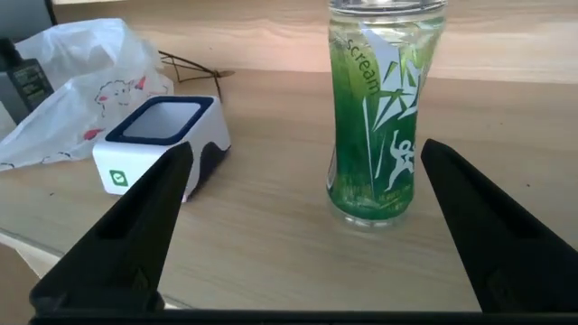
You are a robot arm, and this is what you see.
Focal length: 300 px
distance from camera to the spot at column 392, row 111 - 17.2 cm
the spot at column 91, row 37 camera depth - 50.7 cm
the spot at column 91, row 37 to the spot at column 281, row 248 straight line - 52.1 cm
